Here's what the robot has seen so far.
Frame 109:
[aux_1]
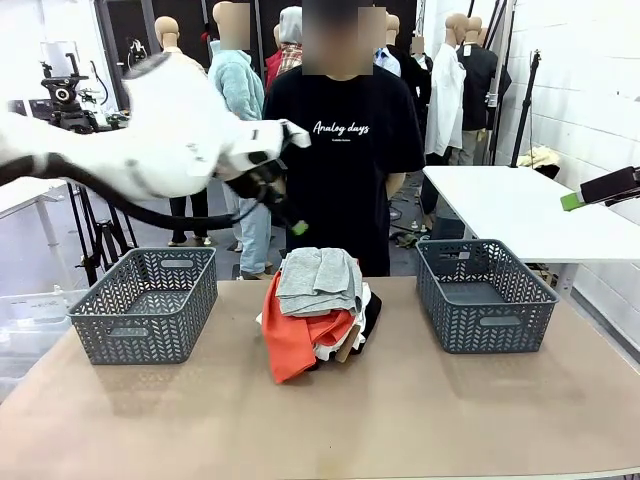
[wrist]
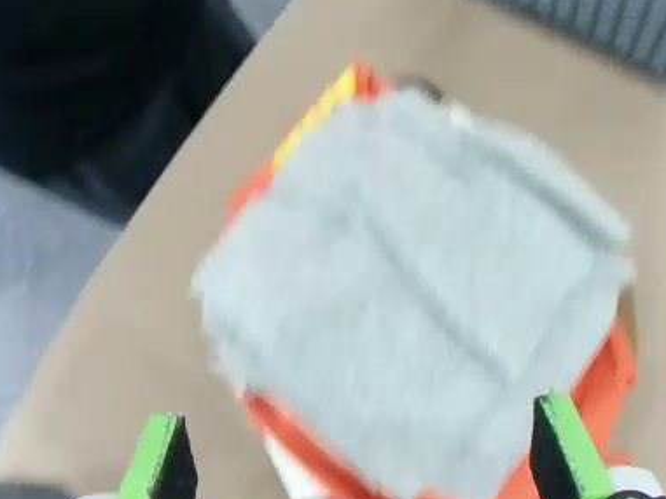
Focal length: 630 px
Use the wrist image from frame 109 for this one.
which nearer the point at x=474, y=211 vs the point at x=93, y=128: point at x=474, y=211
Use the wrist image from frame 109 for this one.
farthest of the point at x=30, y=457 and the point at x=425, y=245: point at x=30, y=457
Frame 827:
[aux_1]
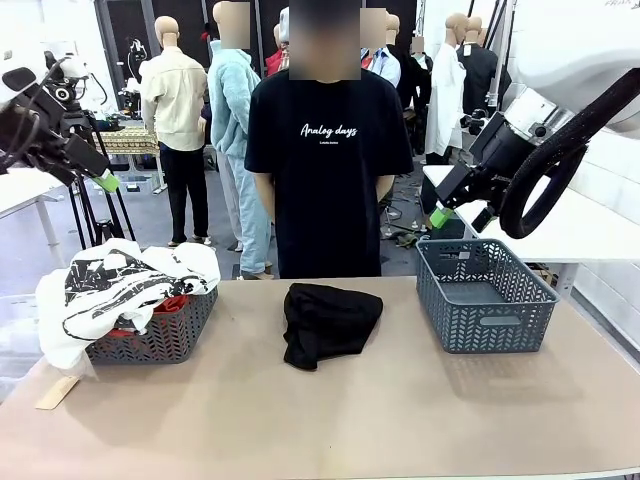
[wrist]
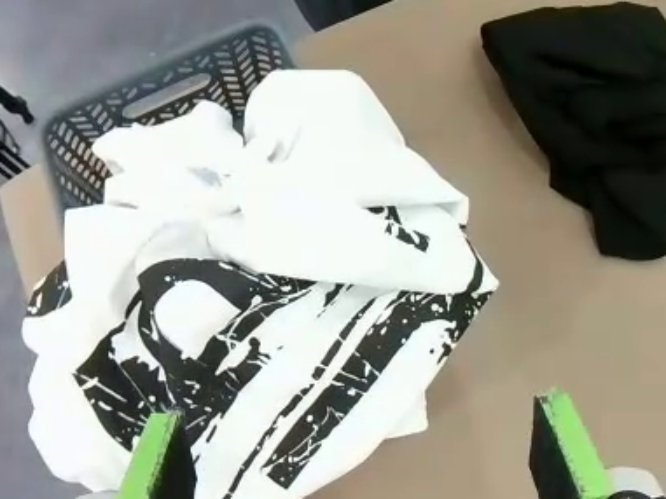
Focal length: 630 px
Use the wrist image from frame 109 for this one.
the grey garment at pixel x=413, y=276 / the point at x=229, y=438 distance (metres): 0.239
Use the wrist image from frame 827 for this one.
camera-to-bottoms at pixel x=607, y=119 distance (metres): 0.534
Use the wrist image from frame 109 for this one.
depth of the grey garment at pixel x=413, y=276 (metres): 0.278
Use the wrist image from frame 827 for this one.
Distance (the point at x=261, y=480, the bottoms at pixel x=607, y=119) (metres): 0.426
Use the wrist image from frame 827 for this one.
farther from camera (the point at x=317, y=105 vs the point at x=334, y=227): point at x=317, y=105
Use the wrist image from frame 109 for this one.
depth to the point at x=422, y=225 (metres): 0.278
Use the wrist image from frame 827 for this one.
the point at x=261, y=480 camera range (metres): 0.378
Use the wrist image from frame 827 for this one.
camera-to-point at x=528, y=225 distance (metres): 0.569
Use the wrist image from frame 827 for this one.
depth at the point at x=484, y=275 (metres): 0.367
